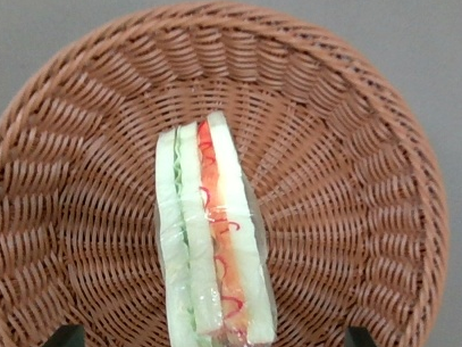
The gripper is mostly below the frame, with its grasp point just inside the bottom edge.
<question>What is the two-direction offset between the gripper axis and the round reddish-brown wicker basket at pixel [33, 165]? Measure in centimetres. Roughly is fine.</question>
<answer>It's 13 centimetres to the left and 5 centimetres up in the gripper's frame.</answer>
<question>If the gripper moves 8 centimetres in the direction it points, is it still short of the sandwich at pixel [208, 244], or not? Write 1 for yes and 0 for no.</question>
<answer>0</answer>
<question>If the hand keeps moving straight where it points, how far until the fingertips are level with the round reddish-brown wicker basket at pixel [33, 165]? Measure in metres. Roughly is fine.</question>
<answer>Still 0.13 metres.</answer>
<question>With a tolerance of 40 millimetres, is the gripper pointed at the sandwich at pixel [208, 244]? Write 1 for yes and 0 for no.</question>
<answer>1</answer>
